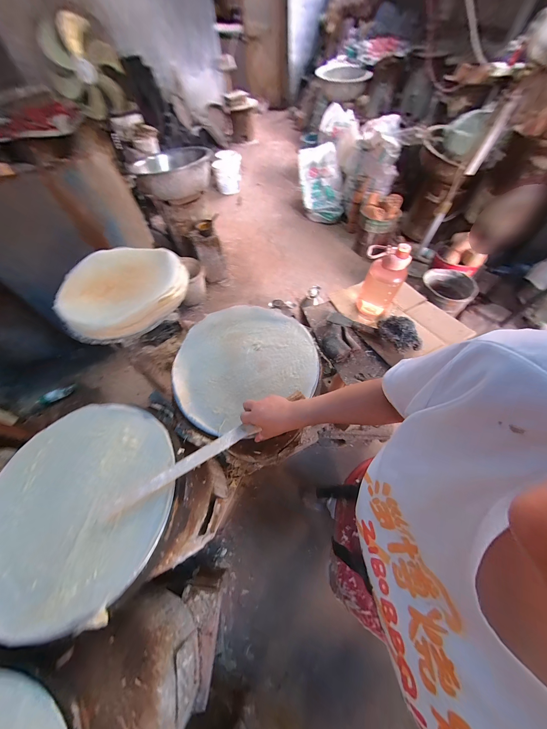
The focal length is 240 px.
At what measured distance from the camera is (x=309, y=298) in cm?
140.9

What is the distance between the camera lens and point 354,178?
220.8cm

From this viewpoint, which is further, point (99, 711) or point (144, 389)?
point (144, 389)

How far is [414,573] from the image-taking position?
0.23 m

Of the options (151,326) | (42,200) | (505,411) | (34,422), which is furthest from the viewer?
(34,422)

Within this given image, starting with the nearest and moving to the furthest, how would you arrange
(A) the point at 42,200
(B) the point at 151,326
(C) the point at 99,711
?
(C) the point at 99,711, (B) the point at 151,326, (A) the point at 42,200

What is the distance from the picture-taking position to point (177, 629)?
641 millimetres

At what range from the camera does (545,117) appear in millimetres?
1224

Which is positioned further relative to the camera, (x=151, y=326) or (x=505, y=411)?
(x=151, y=326)

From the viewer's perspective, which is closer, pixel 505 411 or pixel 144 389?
pixel 505 411

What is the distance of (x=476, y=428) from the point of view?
0.622 ft

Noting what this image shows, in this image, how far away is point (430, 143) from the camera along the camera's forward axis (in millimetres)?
1797

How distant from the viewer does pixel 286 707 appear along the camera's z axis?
88.2 centimetres

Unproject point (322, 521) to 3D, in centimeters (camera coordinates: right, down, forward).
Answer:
(23.7, 76.7, 116.5)

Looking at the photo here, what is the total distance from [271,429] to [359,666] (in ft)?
3.98

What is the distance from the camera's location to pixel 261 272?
2204 millimetres

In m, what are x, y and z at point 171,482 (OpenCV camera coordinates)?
(-0.194, 0.224, 0.451)

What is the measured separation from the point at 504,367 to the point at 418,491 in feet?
0.45

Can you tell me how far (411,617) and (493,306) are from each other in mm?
2173

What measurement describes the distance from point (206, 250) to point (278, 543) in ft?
6.49

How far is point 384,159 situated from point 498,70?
92.7 cm

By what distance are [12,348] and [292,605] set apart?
215.2 cm

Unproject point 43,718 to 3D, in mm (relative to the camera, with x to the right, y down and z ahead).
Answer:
(-312, 479, 320)
